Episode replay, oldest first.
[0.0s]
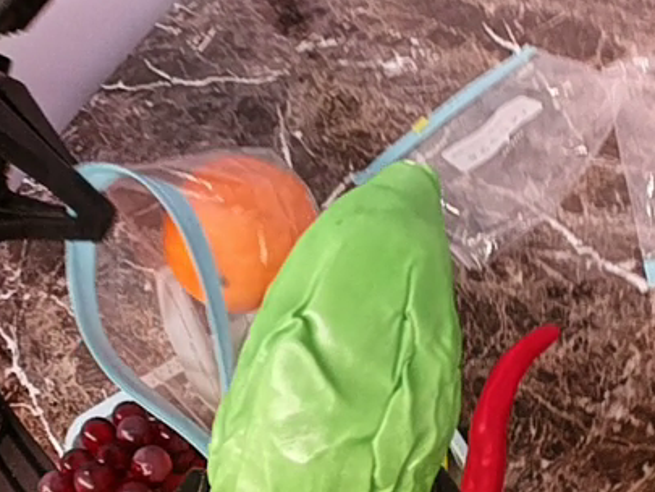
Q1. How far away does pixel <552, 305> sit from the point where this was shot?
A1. I'd estimate 33.4 cm.

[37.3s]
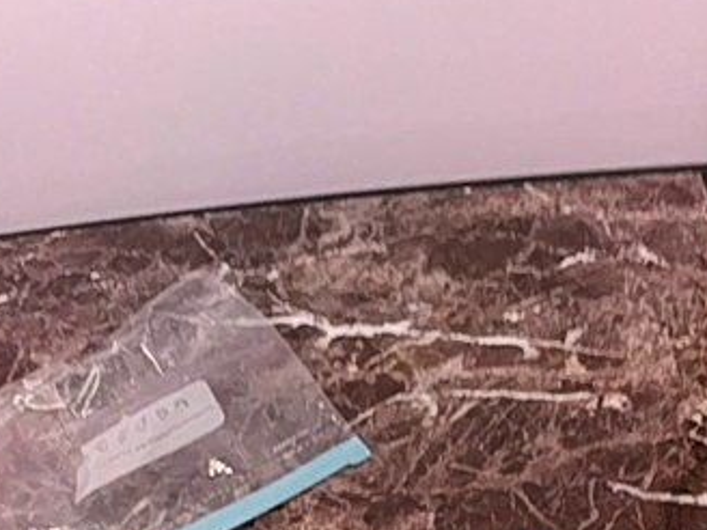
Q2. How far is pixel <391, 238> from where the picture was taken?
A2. Around 54.8 cm.

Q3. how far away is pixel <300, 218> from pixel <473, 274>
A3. About 15.8 cm apart.

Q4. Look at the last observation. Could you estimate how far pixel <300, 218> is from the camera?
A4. Looks like 59.0 cm.

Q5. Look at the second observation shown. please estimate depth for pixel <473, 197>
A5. I'd say 56.9 cm.

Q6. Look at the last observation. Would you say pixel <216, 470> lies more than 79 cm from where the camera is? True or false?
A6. False.

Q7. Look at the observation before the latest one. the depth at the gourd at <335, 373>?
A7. 7.4 cm or so.

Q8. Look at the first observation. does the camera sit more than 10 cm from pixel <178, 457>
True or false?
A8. True.

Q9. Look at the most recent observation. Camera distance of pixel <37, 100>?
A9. 59.7 cm or so.

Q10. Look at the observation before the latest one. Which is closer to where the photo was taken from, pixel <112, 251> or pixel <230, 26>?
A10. Should be pixel <112, 251>.

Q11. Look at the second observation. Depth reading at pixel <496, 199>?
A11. I'd estimate 56.0 cm.

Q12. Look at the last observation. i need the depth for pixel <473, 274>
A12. I'd say 50.3 cm.

